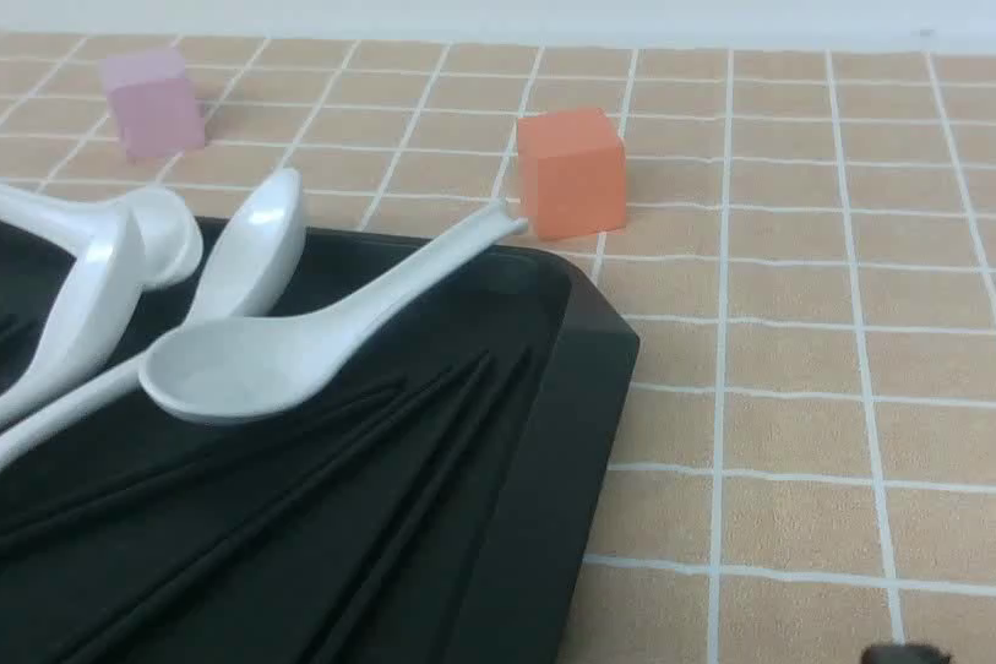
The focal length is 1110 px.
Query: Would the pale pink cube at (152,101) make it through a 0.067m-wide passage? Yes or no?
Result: Yes
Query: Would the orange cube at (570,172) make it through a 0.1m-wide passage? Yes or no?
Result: Yes
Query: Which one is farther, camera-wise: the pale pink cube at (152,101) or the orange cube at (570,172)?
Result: The pale pink cube
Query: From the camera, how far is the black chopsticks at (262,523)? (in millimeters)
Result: 339mm
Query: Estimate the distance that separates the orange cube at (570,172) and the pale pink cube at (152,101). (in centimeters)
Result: 22.2cm
